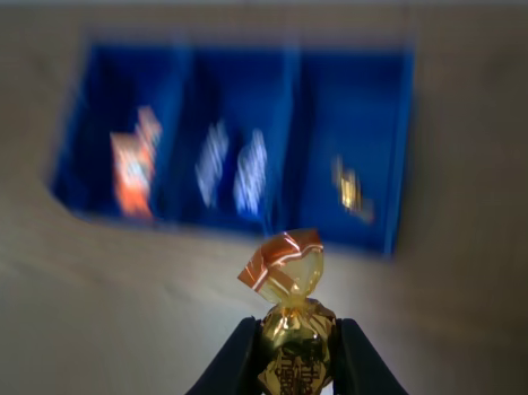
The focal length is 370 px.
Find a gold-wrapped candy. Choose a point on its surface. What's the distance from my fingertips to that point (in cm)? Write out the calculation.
Where the fingertips would meet: at (307, 320), depth ≈ 9.9 cm
Gold-wrapped candy: at (282, 272), depth ≈ 8.4 cm
Forward = object depth − fingertip depth = 8.4 − 9.9 = -1.5 cm
Right of the fingertips ≈ -0.6 cm
Down from the fingertips ≈ -1.6 cm
Total distance = √(forward² + right² + down²) = √((-1.5)² + (-0.6)² + (-1.6)²) = 2.3 cm
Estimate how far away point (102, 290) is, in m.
0.379
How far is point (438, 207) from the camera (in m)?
0.347
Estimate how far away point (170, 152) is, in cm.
31.1
